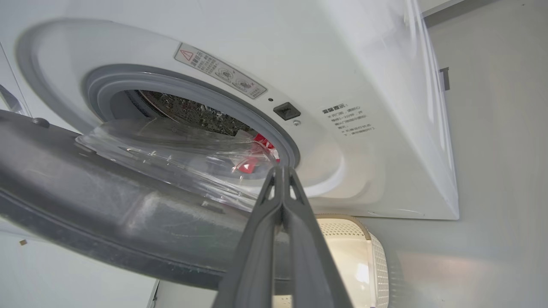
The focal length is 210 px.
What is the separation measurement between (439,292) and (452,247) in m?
0.09

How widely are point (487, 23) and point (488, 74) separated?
19.2cm

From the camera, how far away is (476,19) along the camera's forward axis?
573 millimetres

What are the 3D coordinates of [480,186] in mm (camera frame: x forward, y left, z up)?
(420, -432, -35)

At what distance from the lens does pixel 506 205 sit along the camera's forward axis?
37.9 cm

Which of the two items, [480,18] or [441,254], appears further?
[480,18]

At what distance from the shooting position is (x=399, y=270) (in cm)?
45.0

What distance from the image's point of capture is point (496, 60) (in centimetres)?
50.2

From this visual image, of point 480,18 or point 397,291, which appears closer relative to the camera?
point 397,291

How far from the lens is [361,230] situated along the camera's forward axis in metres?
0.41

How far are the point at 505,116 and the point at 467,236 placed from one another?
287mm

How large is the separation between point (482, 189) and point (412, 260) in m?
0.20

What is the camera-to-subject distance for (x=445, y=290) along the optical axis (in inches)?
15.10

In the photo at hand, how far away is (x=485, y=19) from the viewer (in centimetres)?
55.9

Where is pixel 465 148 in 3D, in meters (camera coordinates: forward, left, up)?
(0.462, -0.436, 0.047)

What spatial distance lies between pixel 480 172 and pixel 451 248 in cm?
17.4

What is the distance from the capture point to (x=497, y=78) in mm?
483

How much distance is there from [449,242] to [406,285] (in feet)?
0.41

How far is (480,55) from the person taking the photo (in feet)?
1.74

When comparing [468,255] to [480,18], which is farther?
[480,18]

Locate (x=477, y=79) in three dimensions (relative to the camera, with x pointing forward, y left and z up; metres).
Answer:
(0.506, -0.516, 0.227)
